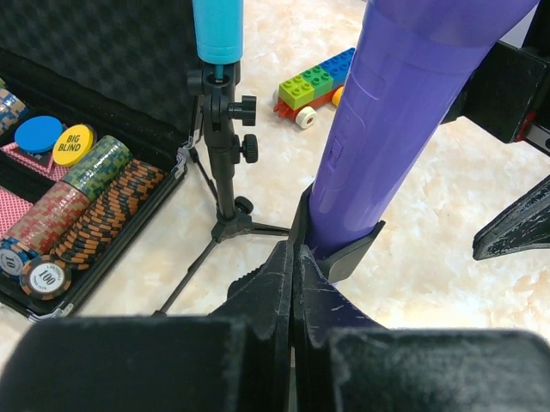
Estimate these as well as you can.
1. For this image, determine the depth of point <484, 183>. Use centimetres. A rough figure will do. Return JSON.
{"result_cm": 45}
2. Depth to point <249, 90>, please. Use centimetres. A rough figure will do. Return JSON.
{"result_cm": 51}
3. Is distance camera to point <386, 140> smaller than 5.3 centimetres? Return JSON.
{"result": false}
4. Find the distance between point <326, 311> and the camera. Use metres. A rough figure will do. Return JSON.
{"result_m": 0.08}
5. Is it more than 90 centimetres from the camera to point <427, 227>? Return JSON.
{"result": false}
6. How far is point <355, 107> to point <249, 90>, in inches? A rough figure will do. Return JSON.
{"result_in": 17}
